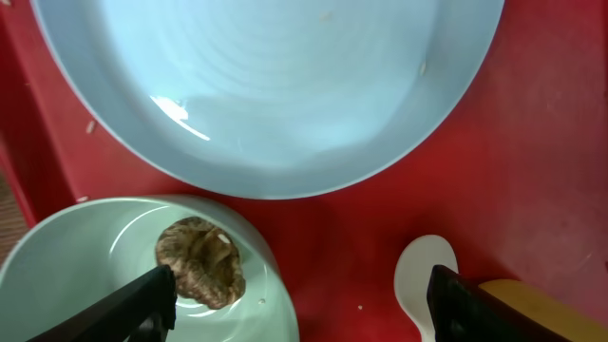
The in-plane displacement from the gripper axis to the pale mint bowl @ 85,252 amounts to 11 cm to the left and 3 cm down.
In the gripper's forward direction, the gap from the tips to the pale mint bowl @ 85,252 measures 5 cm.
